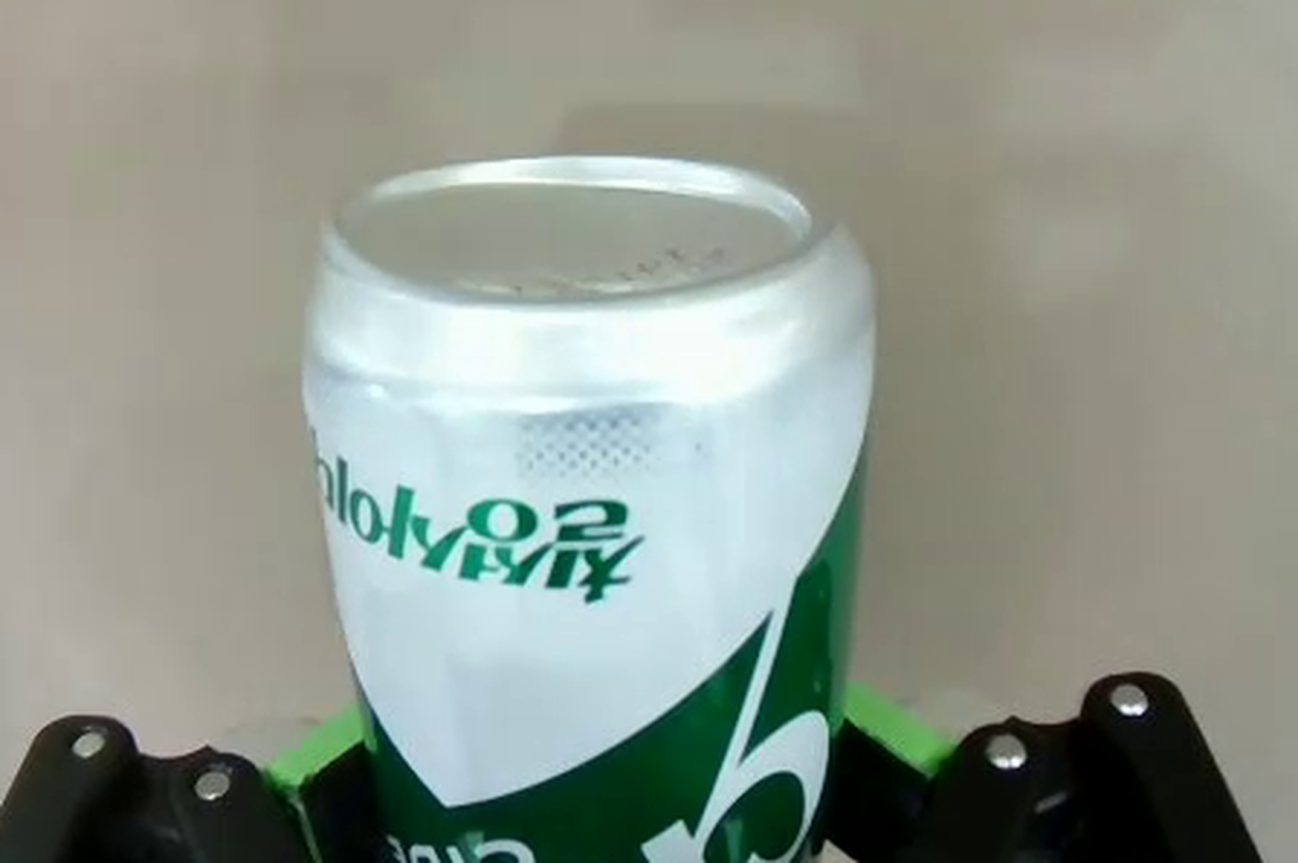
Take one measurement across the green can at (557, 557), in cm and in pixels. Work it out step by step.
Actual size ≈ 4.5 cm
Opposite edges: (328, 557), (856, 557)
Size in the image = 856 - 328 = 528 px
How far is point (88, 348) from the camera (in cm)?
18.2
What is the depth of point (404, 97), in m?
0.157
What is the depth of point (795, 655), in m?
0.082
